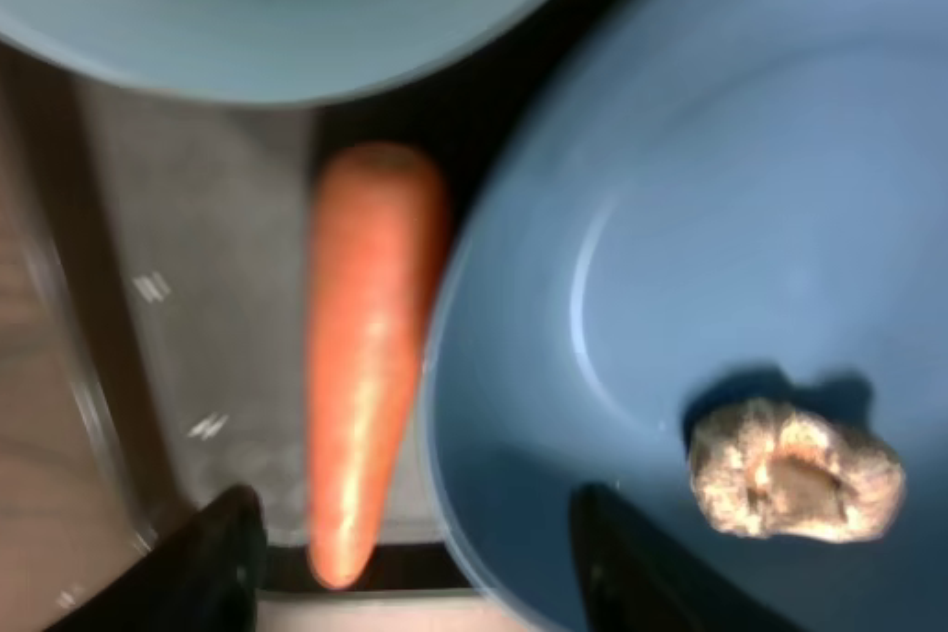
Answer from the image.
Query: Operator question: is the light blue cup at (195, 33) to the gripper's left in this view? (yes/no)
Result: yes
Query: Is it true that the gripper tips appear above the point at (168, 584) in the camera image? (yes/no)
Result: Yes.
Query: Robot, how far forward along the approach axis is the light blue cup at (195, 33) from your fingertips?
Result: It's 2.5 centimeters.
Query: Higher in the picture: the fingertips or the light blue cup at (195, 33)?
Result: In the picture, the light blue cup at (195, 33) appears higher than the fingertips.
